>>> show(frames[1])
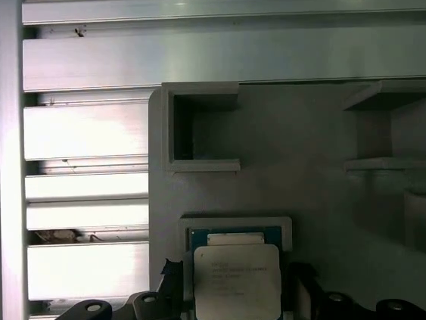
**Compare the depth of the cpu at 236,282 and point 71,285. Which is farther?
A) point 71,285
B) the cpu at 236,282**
A) point 71,285

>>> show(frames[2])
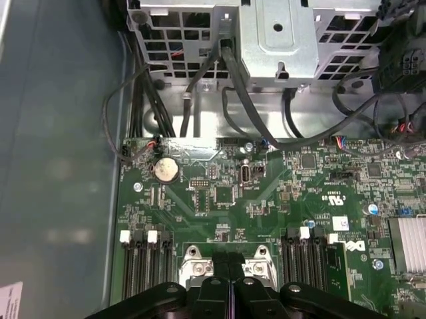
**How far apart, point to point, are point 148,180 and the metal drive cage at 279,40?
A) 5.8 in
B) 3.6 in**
A) 5.8 in

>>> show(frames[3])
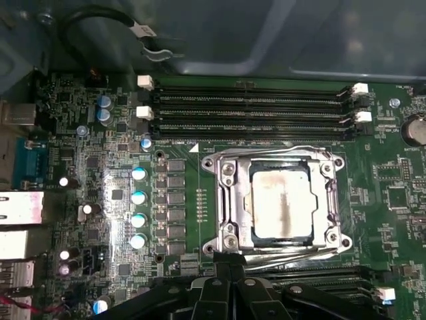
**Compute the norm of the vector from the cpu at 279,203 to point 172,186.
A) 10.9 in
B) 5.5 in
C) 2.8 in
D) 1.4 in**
C) 2.8 in

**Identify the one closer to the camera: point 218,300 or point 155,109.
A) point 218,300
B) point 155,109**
A) point 218,300

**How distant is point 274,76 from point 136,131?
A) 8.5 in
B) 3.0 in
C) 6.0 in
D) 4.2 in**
D) 4.2 in

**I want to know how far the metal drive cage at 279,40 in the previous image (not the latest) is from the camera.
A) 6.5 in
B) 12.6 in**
A) 6.5 in

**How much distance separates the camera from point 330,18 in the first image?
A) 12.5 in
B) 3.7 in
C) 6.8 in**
C) 6.8 in

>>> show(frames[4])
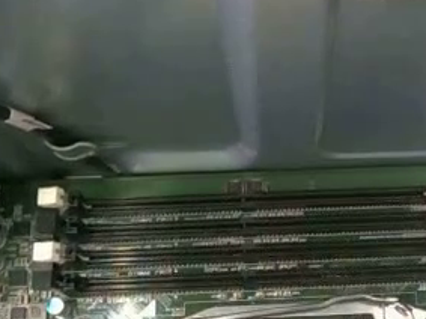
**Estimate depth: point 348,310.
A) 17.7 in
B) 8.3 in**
B) 8.3 in

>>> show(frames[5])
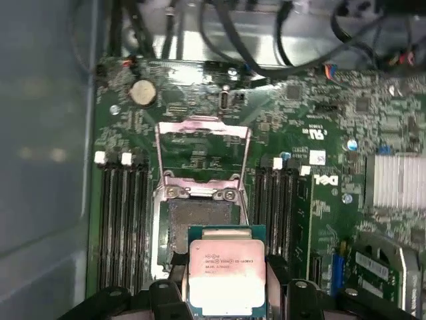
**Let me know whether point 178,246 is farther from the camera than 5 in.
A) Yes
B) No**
A) Yes

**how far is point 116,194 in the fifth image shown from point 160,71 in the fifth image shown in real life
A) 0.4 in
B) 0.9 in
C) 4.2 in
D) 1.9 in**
C) 4.2 in

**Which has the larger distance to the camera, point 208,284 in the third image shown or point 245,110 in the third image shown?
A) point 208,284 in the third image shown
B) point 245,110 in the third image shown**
B) point 245,110 in the third image shown

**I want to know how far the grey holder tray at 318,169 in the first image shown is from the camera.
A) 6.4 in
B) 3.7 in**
A) 6.4 in

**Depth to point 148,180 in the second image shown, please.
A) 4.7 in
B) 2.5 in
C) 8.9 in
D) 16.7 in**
C) 8.9 in

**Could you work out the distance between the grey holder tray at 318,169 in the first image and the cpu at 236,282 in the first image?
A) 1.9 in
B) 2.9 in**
B) 2.9 in

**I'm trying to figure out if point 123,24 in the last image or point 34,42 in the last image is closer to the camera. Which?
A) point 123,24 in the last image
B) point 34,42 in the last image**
B) point 34,42 in the last image

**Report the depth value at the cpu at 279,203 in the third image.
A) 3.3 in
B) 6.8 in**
B) 6.8 in

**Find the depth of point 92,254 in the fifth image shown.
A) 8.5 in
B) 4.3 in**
A) 8.5 in

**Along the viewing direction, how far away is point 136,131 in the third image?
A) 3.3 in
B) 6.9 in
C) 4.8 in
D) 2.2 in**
B) 6.9 in

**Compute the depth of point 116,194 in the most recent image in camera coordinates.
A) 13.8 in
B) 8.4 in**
B) 8.4 in

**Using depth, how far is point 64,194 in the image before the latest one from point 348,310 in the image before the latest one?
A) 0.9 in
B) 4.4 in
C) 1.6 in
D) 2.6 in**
B) 4.4 in

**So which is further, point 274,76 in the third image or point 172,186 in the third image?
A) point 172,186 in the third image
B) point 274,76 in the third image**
B) point 274,76 in the third image

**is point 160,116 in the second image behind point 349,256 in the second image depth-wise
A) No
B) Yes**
B) Yes

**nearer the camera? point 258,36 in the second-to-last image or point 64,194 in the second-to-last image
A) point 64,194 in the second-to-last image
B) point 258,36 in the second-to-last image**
B) point 258,36 in the second-to-last image

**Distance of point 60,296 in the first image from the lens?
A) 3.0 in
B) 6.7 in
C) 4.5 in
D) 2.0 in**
B) 6.7 in

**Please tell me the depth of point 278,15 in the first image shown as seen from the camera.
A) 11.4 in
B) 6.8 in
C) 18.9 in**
B) 6.8 in

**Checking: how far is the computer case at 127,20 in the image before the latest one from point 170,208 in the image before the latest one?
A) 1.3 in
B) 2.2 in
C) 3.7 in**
C) 3.7 in

